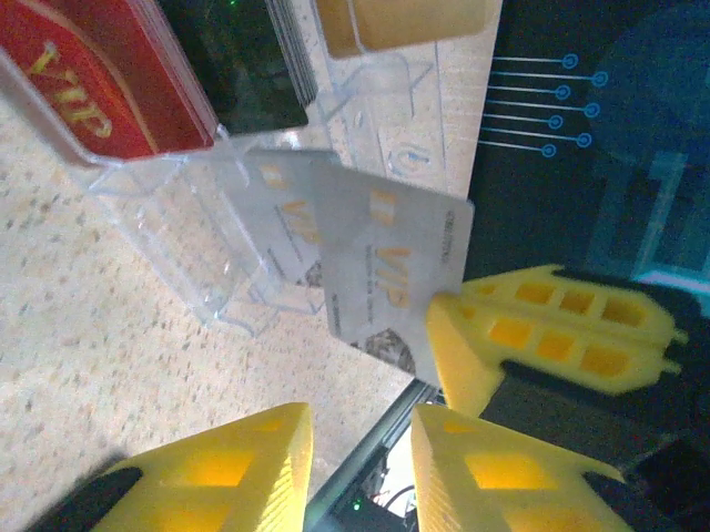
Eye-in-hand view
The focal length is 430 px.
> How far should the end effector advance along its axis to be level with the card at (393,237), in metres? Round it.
0.06 m
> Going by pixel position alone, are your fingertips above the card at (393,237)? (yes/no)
no
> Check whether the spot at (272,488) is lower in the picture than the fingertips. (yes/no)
yes
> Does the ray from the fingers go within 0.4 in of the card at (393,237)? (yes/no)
no
